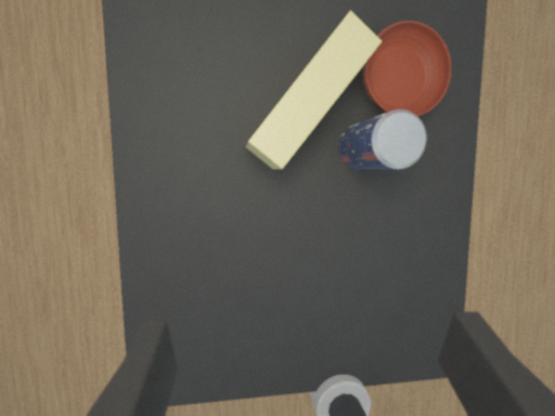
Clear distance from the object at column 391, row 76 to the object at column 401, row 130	2.1 cm
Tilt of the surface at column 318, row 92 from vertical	90°
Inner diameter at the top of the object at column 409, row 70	12.3 cm
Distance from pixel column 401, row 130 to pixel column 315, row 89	10.8 cm
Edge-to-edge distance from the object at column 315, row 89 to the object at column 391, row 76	0.5 cm
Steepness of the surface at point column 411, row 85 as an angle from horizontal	0°
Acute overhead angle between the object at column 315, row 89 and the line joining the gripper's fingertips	50°
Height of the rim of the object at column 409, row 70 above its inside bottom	2.8 cm
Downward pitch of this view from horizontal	79°
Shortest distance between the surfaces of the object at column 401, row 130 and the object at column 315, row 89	4.8 cm
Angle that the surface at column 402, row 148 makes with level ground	0°
